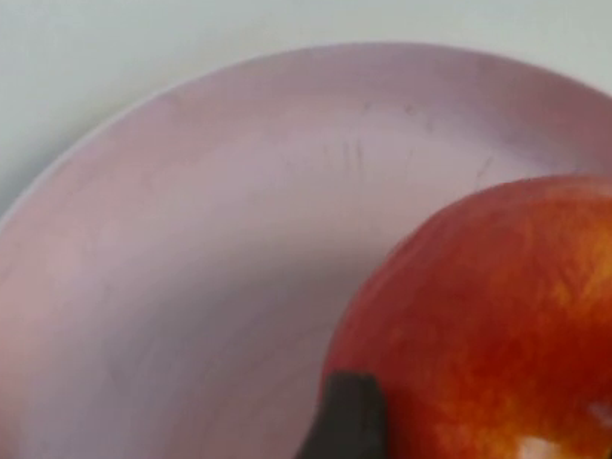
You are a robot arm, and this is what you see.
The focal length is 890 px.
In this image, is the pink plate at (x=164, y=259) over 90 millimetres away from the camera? yes
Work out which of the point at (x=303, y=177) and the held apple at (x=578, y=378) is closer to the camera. the held apple at (x=578, y=378)
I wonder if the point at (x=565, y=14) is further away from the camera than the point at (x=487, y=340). yes
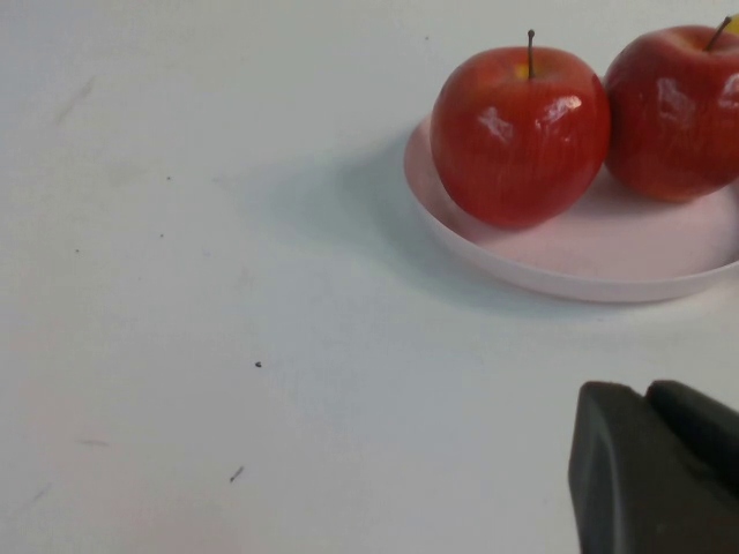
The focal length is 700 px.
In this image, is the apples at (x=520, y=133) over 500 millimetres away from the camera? no
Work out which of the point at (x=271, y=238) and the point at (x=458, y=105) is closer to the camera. the point at (x=458, y=105)
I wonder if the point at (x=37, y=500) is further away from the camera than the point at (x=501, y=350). no
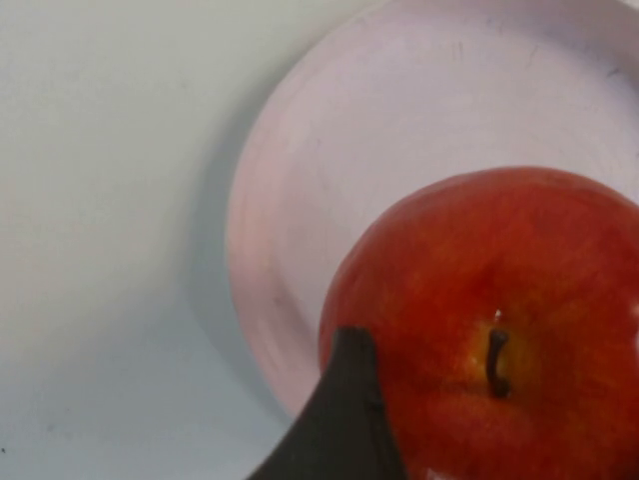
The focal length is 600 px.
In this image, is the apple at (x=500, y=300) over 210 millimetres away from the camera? no
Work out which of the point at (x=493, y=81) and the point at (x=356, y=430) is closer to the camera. the point at (x=356, y=430)
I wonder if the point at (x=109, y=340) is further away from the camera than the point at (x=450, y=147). yes
